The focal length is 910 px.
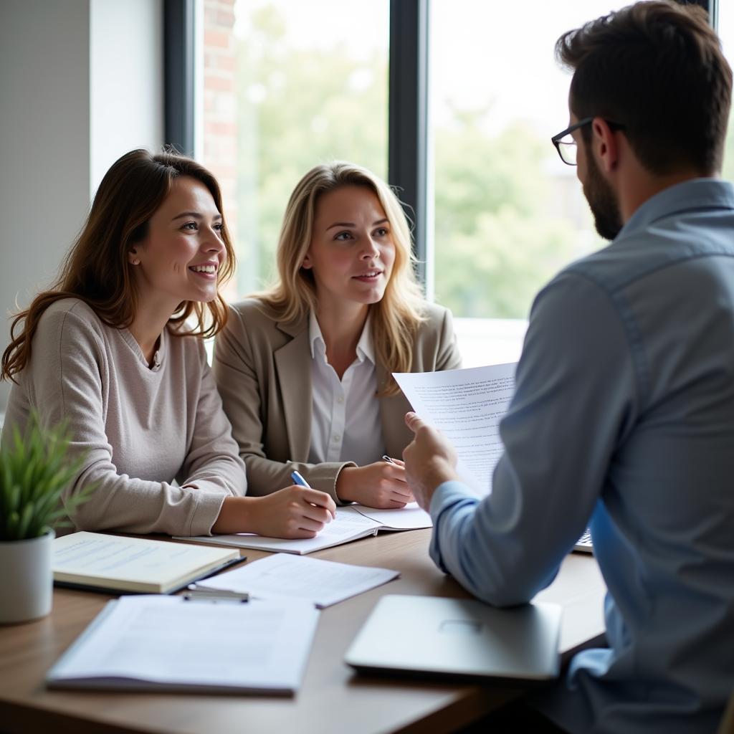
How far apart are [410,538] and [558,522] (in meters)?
0.62

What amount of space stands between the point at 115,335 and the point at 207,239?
32cm

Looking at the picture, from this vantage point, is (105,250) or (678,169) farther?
(105,250)

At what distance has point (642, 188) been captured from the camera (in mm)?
1179

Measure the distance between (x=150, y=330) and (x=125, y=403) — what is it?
202mm

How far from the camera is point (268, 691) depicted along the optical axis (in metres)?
0.98

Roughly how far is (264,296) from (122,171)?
1.86ft

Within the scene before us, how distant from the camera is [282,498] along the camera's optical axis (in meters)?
1.65

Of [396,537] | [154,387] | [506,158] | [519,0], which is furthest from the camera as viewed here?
[506,158]

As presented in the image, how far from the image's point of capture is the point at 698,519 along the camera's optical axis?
101cm

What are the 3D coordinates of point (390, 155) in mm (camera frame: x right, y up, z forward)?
(76, 686, 2959)

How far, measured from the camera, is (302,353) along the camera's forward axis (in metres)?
2.32

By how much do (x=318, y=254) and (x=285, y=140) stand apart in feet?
4.96

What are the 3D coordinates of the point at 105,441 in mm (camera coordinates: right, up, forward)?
(-508, -144, 1774)

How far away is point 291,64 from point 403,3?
82 centimetres

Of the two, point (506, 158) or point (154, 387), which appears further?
point (506, 158)

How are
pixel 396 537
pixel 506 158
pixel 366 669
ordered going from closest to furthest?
pixel 366 669
pixel 396 537
pixel 506 158

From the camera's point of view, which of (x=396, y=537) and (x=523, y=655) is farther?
(x=396, y=537)

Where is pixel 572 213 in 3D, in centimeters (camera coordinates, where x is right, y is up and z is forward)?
(105, 79, 469)

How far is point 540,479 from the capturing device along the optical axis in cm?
104

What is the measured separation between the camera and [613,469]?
3.57ft

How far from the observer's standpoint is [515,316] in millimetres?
5820

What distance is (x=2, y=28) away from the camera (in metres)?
3.34
